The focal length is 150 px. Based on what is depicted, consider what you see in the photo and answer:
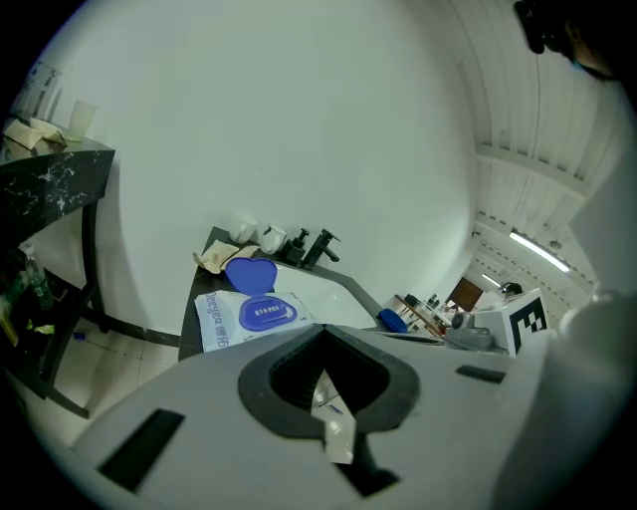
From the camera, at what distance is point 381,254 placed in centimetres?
89.4

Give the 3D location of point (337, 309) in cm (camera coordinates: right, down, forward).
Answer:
(5.7, 17.3, 44.8)

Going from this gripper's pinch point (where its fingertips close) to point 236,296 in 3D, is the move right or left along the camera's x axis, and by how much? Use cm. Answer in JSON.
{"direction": "left", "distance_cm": 14.3}

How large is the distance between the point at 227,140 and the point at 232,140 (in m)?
0.015

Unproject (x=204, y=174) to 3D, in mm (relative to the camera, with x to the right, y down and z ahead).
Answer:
(-345, -237, 356)

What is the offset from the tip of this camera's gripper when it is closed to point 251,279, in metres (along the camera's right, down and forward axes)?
(-0.135, -0.005, 0.153)

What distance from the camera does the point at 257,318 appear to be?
207mm

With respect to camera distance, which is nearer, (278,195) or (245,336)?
(245,336)

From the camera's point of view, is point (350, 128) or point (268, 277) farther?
point (350, 128)

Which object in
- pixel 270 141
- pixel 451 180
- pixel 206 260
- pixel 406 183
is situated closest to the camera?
pixel 206 260

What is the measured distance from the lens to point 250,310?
0.699 feet

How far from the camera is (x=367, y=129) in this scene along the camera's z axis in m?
0.515

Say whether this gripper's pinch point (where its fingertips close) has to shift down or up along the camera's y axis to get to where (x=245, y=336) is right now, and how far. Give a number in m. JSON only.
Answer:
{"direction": "down", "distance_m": 0.057}

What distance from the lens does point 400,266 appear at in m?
1.081

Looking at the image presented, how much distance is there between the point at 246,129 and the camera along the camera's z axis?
352 mm

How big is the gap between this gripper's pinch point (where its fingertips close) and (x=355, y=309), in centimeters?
43.1

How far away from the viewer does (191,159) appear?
318 mm

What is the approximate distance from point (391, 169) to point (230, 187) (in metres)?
0.723

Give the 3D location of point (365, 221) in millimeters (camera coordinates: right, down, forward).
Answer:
(231, -160, 725)

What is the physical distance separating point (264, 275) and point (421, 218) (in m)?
1.130

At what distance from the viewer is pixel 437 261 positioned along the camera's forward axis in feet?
4.932

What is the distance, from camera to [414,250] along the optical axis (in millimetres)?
1103

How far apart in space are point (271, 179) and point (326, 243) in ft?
1.036

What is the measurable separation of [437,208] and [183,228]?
159.1 centimetres

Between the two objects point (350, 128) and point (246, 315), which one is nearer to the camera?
point (246, 315)

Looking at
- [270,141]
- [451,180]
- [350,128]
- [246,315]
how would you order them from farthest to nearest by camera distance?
[451,180] > [350,128] > [270,141] > [246,315]

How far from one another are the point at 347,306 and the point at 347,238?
0.341 meters
